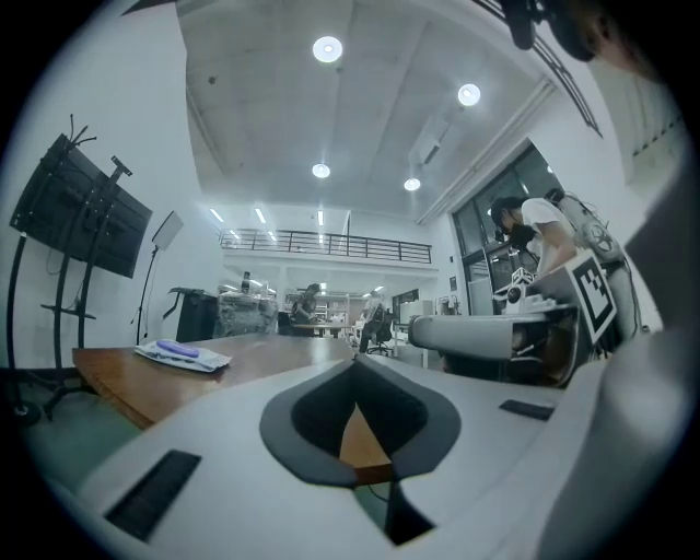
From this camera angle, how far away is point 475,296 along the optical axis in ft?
15.043

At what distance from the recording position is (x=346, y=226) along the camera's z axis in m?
6.398

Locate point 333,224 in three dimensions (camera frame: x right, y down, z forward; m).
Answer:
(-0.798, -2.267, 6.766)

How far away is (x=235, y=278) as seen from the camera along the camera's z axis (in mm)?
5457

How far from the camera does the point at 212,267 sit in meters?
2.583

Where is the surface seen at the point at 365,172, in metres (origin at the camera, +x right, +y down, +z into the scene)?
(0.460, -3.507, 4.898)

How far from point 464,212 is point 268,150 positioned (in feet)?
22.052

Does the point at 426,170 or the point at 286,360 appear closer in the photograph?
the point at 286,360

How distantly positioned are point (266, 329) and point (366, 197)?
5.776 metres

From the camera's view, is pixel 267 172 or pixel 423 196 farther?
pixel 423 196

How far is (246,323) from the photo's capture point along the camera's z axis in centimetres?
132.6

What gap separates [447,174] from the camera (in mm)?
4436

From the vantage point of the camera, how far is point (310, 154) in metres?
4.259

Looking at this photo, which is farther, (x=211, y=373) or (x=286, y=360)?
(x=286, y=360)

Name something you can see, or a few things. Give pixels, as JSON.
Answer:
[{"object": "wet wipes pack", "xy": [183, 356]}]

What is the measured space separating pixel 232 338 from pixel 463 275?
19.731 ft

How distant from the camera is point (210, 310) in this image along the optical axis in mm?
1574

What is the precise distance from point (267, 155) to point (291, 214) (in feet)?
8.154
